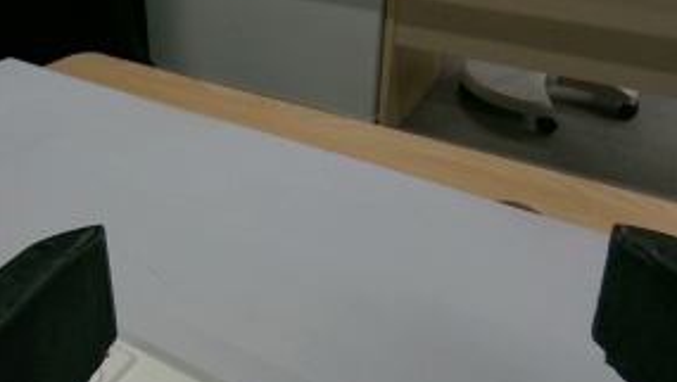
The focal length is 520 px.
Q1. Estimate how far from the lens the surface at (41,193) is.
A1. Looks like 35.5 cm.

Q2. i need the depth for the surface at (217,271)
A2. Its depth is about 30.0 cm.

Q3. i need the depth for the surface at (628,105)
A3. It's about 179.8 cm away.

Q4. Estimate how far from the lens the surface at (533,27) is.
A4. Estimated at 129.3 cm.

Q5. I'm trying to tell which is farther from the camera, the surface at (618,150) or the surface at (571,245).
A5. The surface at (618,150), I'd say.

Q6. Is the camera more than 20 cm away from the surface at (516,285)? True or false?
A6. True

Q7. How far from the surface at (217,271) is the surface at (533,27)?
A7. 121.5 cm or so.

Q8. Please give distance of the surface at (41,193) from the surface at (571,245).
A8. It's about 36.1 cm.

